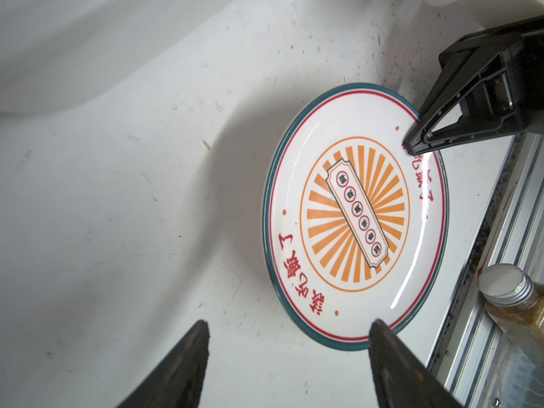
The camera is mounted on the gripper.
Find the difference in distance from the camera, the spot at (303,77) versus the spot at (149,184). Give it in centimetres. Tell me briefly. About 2.5 centimetres further away.
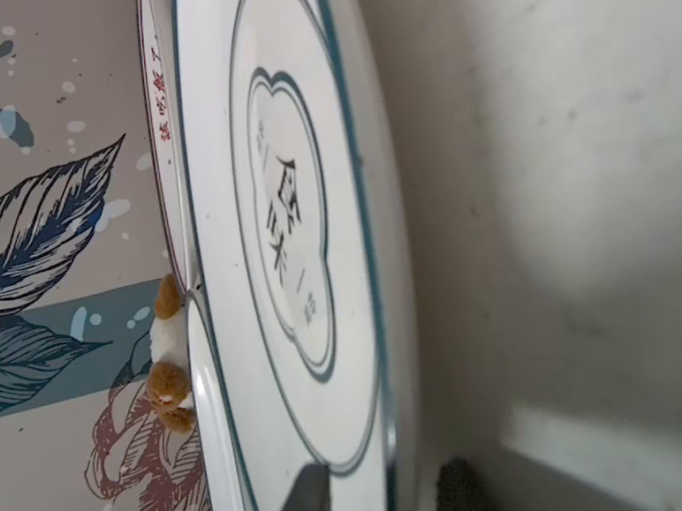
Find the difference in distance from the camera, the spot at (107,207) versus the spot at (244,397). Give it in centimetres. Tell me briefly. About 39.3 centimetres further away.
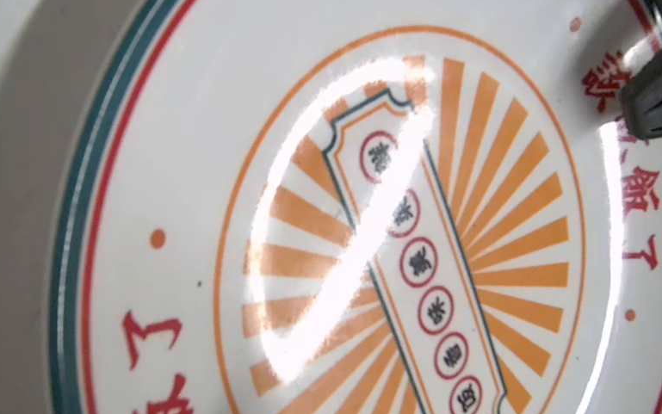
Find the difference in distance from the camera, the spot at (362,196) versus the spot at (145,71). Give it in centimetres. Tell me briefly. About 3.4 centimetres further away.
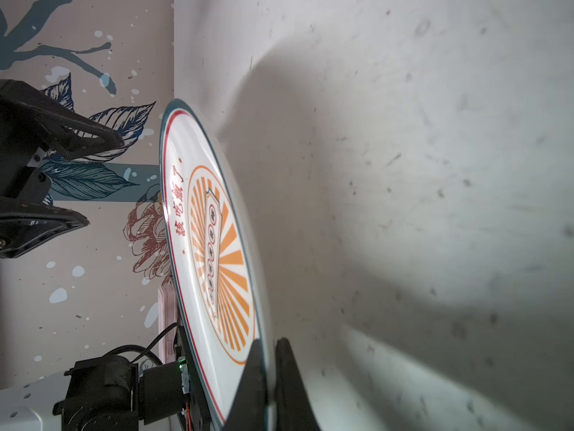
Find the difference in distance from the camera, the spot at (127,248) versus the spot at (358,346). Give it in centimetres. Tell me briefly. About 47.5 centimetres further away.
